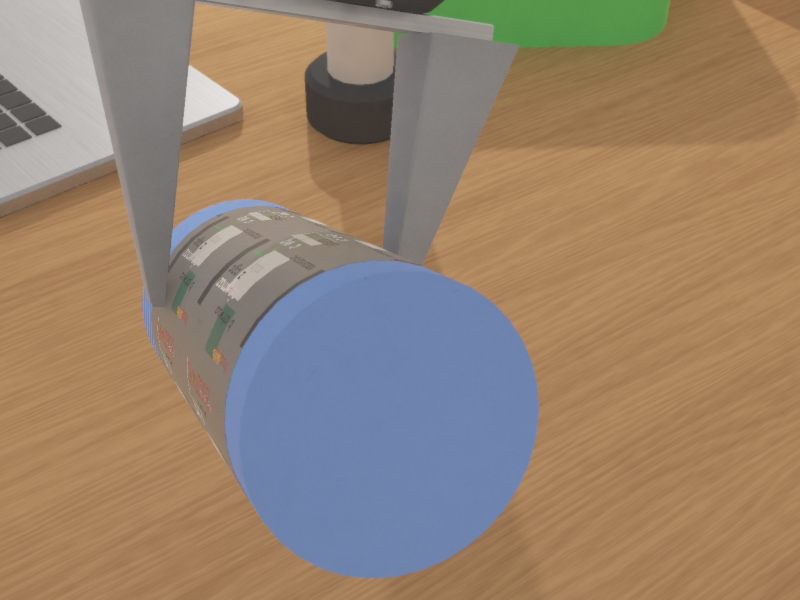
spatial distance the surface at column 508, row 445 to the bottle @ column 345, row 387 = 1.7 in
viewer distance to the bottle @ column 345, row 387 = 9.2 in
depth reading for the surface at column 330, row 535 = 9.4 in
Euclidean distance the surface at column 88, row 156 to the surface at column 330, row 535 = 17.5 in
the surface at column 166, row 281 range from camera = 12.6 in
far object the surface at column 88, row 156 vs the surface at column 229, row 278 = the surface at column 88, row 156
